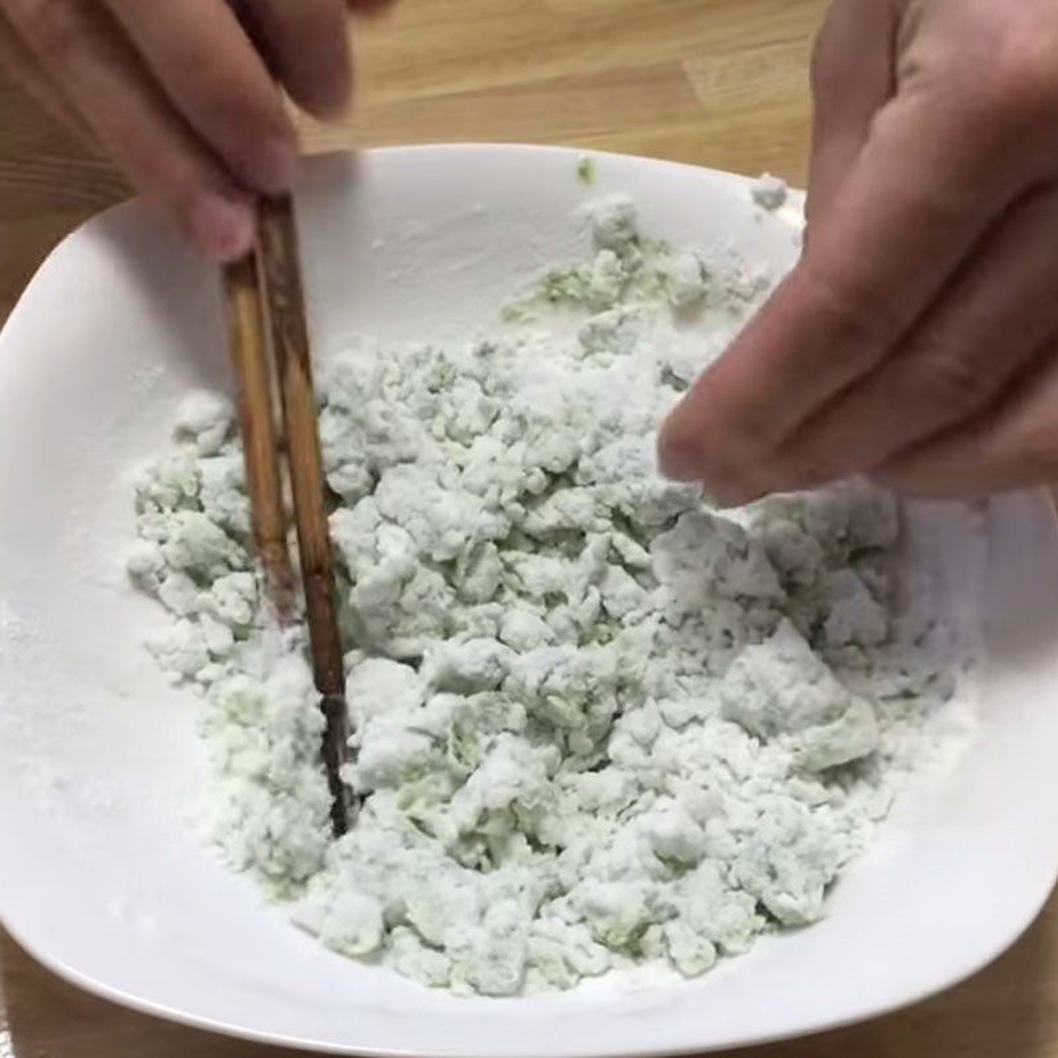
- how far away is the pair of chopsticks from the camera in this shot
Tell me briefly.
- The depth of the pair of chopsticks is 20.7 in.
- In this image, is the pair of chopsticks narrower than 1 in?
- Yes
